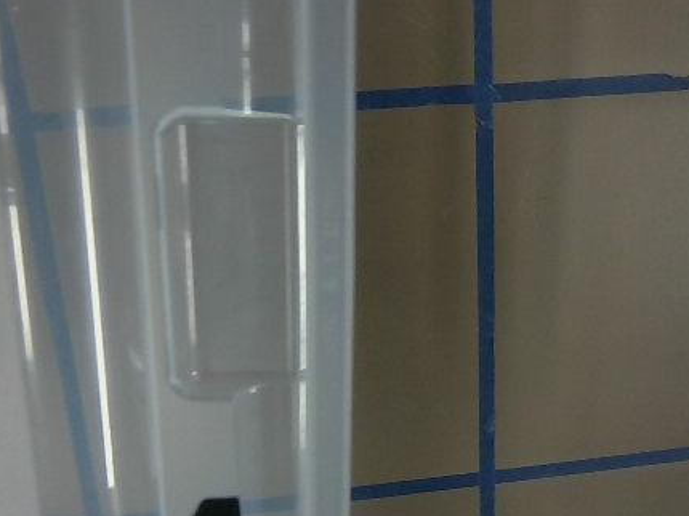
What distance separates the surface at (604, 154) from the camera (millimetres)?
407 mm
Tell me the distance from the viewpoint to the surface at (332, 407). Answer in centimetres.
23.6 cm
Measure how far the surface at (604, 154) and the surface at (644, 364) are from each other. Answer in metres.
0.137 m
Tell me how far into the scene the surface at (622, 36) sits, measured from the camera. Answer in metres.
0.388 m
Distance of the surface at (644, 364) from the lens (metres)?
0.448 m
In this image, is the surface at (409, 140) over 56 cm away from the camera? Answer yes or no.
no
